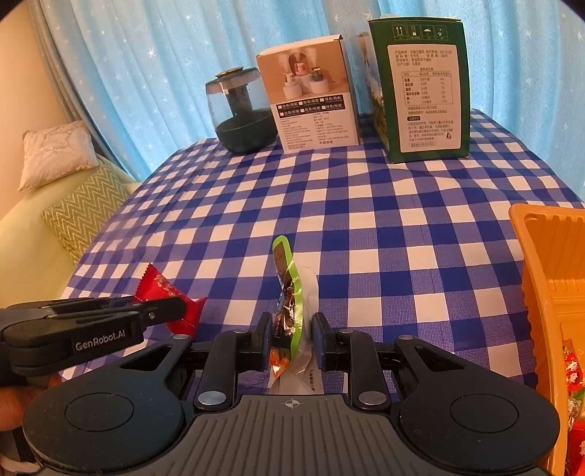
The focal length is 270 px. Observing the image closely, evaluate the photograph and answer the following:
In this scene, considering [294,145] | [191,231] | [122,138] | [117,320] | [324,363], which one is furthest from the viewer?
[122,138]

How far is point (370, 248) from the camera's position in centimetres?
26.1

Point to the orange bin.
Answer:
[540, 293]

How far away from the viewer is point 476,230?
0.24 metres

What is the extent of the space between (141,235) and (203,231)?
0.420 ft

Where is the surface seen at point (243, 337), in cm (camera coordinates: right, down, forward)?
(-1.7, 3.1, 9.6)

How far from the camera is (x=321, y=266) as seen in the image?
0.863ft

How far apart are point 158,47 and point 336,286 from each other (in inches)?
38.34

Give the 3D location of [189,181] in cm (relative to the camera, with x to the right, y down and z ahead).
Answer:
(-19.4, -13.9, 49.0)

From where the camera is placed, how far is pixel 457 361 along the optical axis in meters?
0.07

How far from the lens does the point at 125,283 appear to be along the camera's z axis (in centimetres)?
32.5

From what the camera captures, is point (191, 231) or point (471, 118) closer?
point (191, 231)

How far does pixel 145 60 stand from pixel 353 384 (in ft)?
3.62

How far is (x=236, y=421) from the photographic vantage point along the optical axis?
0.163ft

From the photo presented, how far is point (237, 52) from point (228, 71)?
303 mm

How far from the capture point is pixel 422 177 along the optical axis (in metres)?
0.31

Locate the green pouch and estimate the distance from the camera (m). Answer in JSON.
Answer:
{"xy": [288, 293], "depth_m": 0.148}

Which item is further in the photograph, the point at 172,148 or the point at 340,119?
the point at 172,148

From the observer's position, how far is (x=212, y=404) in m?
0.05
